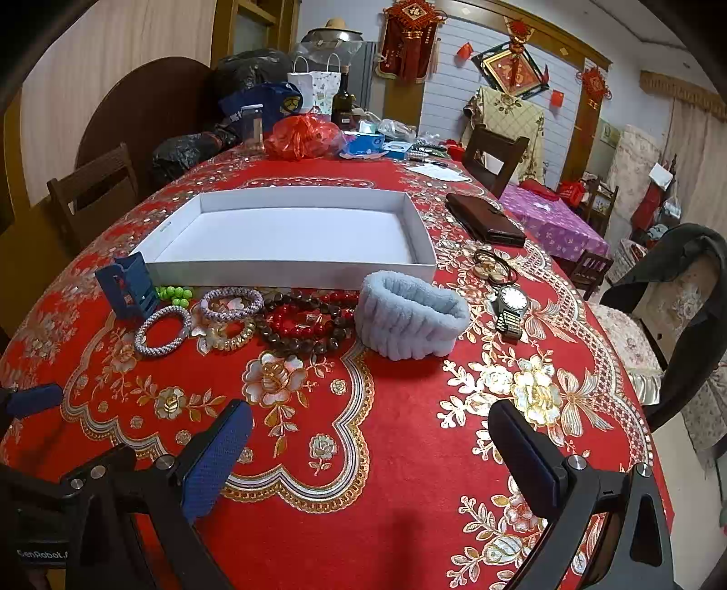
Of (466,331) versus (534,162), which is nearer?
(466,331)

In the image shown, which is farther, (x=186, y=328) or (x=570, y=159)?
(x=570, y=159)

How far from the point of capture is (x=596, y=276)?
124.1 centimetres

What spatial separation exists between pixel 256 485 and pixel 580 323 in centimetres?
34.8

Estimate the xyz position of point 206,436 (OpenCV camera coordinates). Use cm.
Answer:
(-5.4, 3.8, 7.8)

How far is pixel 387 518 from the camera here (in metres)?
0.125

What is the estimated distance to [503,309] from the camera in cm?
24.8

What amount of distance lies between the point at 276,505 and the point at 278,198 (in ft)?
1.303

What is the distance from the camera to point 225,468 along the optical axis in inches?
3.17

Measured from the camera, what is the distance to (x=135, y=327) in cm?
20.1

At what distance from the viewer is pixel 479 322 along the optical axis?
9.53 inches

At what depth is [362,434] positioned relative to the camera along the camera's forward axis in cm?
16.1

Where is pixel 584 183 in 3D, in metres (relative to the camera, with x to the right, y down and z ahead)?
(2.463, -1.571, 2.140)

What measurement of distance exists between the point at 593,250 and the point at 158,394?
8.164 ft

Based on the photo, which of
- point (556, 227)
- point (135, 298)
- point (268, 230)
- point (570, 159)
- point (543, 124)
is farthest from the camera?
point (570, 159)

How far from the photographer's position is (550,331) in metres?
0.242

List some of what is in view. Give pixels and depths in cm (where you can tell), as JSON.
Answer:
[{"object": "lilac bracelet", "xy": [231, 302]}, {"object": "bottle", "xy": [343, 102], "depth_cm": 79.2}, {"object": "empty white tray", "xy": [291, 274], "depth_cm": 24.1}, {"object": "grey braided bracelet", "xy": [162, 336]}, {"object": "dark jacket", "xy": [698, 349]}, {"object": "wristwatch", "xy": [510, 306], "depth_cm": 24.6}]

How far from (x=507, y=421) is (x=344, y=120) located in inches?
42.65
